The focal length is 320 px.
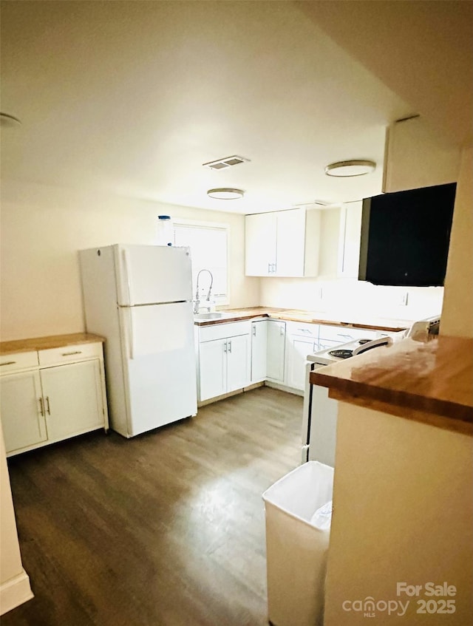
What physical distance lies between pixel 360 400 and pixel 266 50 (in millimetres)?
1148

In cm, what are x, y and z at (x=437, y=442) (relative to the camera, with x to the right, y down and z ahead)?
(44, 28, 70)

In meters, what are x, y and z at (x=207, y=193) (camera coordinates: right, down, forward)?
(-0.28, -1.15, 3.09)

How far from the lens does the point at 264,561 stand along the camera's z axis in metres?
1.63

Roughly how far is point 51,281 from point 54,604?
2360mm

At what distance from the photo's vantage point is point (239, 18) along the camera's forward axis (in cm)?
94

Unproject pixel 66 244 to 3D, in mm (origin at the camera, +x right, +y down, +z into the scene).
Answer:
(-1583, -639, 2988)

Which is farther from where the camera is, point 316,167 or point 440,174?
point 316,167

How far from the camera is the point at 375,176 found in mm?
2557

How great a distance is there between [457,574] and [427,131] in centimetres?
171

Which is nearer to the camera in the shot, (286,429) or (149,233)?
(286,429)

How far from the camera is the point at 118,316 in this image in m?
2.67

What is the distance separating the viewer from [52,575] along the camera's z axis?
1.55 meters

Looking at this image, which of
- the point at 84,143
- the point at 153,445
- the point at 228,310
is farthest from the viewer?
the point at 228,310

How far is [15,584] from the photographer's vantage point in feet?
4.66

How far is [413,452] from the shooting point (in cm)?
74

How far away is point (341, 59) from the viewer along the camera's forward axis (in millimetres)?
1111

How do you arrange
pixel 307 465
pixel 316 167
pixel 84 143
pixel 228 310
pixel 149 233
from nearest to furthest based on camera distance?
1. pixel 307 465
2. pixel 84 143
3. pixel 316 167
4. pixel 149 233
5. pixel 228 310

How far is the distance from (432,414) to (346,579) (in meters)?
0.58

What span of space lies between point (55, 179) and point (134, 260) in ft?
3.09

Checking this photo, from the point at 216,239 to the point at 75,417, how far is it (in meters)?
2.61

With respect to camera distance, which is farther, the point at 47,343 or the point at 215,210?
the point at 215,210

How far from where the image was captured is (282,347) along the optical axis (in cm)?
383
